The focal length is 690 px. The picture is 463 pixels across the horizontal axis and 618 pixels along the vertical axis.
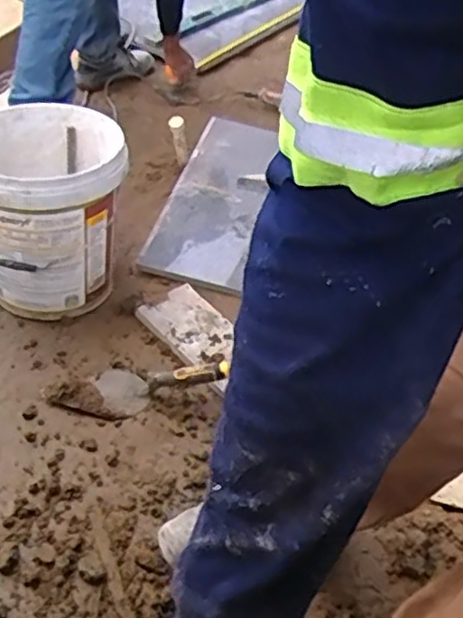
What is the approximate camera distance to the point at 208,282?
143.9 cm

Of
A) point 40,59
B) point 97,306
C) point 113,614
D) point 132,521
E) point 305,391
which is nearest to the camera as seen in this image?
point 305,391

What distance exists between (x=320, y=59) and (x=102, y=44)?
5.910 feet

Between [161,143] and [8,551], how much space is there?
1.11 meters

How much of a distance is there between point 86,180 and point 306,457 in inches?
35.99

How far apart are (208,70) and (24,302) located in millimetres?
1067

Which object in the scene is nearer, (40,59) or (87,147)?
(87,147)

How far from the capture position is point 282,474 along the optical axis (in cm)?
31.3

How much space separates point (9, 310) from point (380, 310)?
1128mm

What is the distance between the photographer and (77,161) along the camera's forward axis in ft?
4.33

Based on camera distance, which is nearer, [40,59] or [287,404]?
[287,404]

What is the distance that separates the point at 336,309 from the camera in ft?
0.99

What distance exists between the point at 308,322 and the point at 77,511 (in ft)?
2.74

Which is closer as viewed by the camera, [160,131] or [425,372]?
[425,372]

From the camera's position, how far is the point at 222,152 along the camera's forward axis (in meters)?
1.72

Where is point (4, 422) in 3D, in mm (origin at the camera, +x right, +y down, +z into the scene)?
(-386, 194, 1141)

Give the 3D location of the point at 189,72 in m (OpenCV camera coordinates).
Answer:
(-0.123, -0.661, 1.957)

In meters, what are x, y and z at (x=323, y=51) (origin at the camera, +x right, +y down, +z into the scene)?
(0.033, -0.093, 0.258)

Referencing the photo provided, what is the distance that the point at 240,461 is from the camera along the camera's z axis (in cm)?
31.9

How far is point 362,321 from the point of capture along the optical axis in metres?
0.30

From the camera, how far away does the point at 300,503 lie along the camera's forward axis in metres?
0.32

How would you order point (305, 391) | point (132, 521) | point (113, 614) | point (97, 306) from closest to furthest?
1. point (305, 391)
2. point (113, 614)
3. point (132, 521)
4. point (97, 306)

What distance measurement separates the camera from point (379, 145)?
265 millimetres
